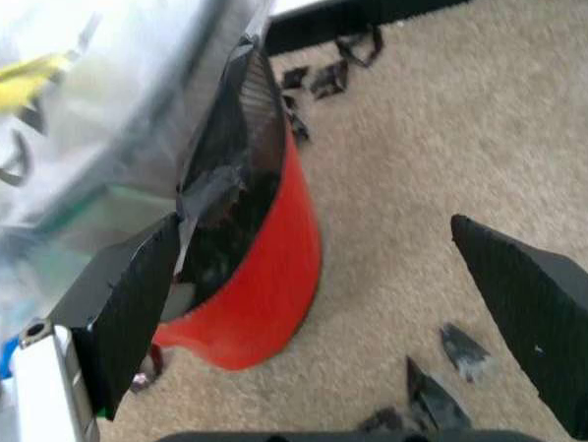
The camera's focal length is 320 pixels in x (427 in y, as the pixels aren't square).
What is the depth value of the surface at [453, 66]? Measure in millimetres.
402
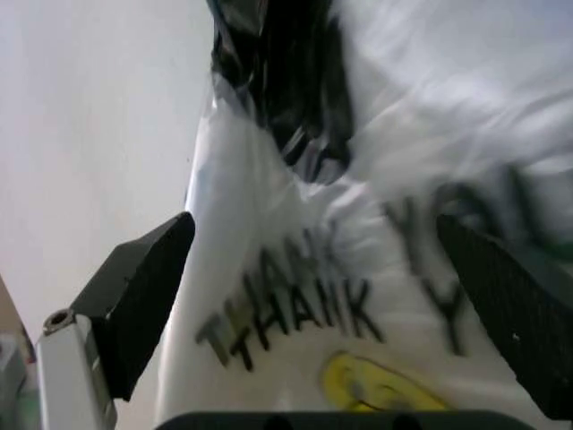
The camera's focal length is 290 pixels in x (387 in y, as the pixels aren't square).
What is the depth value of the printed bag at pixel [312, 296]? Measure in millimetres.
200
